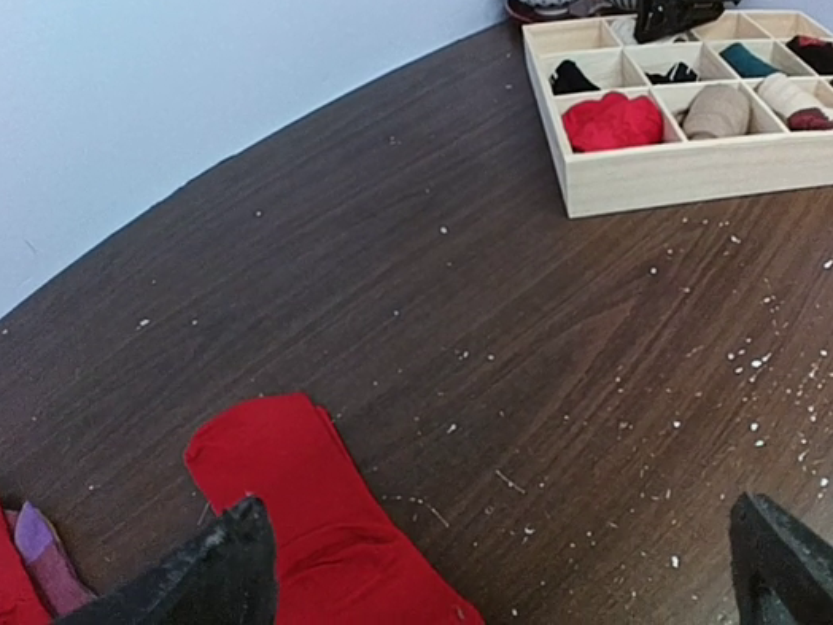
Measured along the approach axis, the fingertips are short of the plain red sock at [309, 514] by 92 millimetres.
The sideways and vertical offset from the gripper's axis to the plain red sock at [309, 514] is 94 millimetres left and 123 millimetres down.
